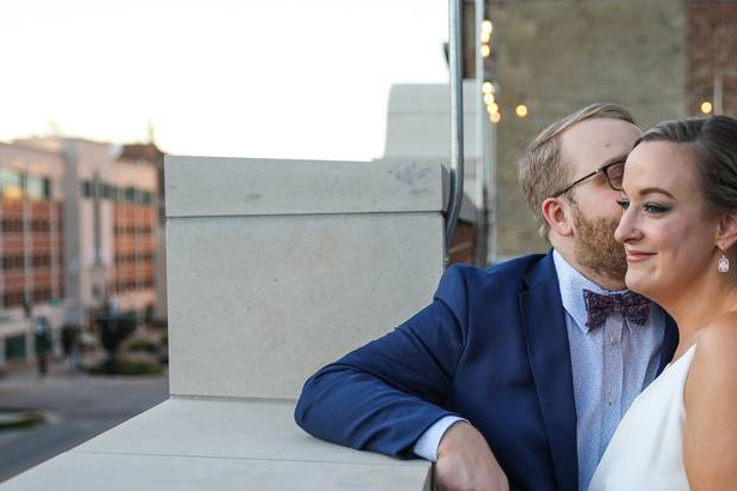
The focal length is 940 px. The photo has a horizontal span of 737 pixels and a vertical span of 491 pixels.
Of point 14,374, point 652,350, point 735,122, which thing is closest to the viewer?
point 735,122

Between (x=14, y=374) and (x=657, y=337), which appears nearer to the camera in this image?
(x=657, y=337)

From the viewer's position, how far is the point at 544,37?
16.0 m

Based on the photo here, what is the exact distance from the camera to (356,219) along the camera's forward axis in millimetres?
2312

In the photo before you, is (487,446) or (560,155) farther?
(560,155)

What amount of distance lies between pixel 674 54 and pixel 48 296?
70.9 meters

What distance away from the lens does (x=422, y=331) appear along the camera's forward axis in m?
1.88

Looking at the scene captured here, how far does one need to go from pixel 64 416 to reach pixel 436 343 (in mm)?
53547

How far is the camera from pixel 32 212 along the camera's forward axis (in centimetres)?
7763

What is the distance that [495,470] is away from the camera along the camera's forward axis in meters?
1.54

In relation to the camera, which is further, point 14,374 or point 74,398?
point 14,374

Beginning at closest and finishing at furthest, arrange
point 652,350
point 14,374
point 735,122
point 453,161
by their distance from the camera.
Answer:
point 735,122 → point 652,350 → point 453,161 → point 14,374

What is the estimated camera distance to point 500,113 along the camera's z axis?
1615 cm

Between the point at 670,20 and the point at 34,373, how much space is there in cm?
6361

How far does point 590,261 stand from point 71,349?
7004 centimetres

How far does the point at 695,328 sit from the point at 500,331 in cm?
40

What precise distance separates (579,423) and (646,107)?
593 inches

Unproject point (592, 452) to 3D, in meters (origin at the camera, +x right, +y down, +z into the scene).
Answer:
(0.46, 0.42, 1.87)

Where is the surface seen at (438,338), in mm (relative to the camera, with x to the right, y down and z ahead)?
(140, 186, 1867)

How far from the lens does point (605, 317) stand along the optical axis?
1.93 metres

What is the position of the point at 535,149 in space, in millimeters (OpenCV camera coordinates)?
(398, -230, 2217)

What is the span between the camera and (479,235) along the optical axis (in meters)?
4.82

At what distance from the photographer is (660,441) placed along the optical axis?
1.51 metres
